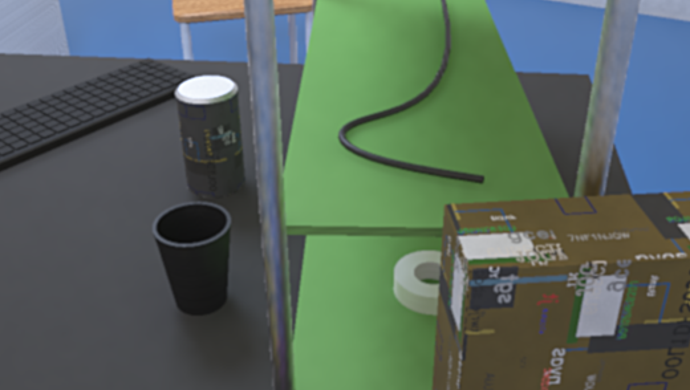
I need to know which is nearer the camera, the surface at (268, 171) or the cup at (197, 261).
=> The surface at (268, 171).
I need to know which is nearer the camera, the can at (211, 135) or the surface at (146, 92).
=> The can at (211, 135).
I need to know which is nearer the camera, the keyboard at (20, 133) or the surface at (684, 200).
=> The surface at (684, 200).
I need to know which is nearer the camera, the surface at (526, 74) or the surface at (430, 31).
=> The surface at (430, 31).
